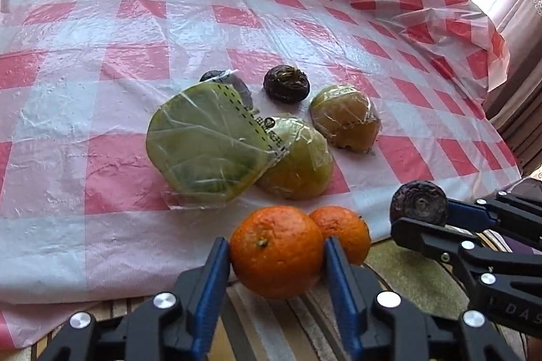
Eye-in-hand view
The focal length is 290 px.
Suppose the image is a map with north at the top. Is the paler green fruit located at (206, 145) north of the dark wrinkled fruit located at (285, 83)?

No

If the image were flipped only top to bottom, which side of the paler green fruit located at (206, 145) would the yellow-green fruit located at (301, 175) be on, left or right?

Right

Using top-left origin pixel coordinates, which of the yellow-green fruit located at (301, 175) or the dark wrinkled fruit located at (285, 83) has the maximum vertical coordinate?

The yellow-green fruit

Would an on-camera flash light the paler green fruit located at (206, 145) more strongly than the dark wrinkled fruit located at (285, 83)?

Yes

